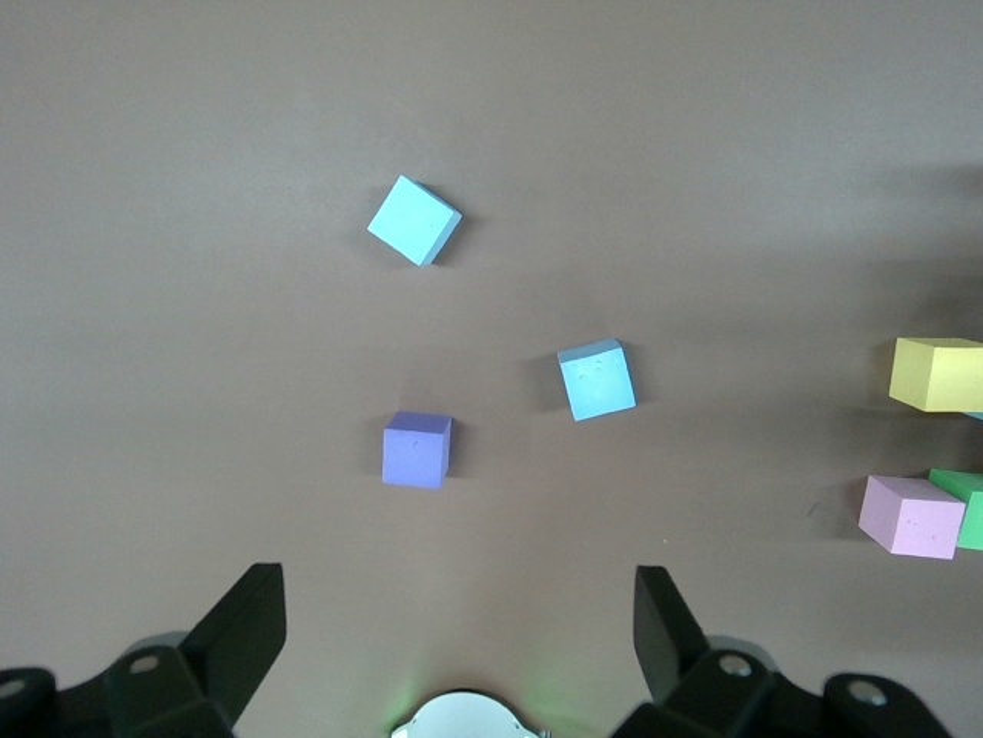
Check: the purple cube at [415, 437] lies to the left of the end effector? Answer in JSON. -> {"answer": true}
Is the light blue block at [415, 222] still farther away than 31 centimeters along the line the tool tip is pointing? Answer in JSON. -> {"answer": true}
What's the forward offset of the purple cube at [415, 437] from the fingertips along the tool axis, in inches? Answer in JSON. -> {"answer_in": 16.9}
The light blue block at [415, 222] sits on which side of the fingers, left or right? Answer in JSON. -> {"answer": "left"}
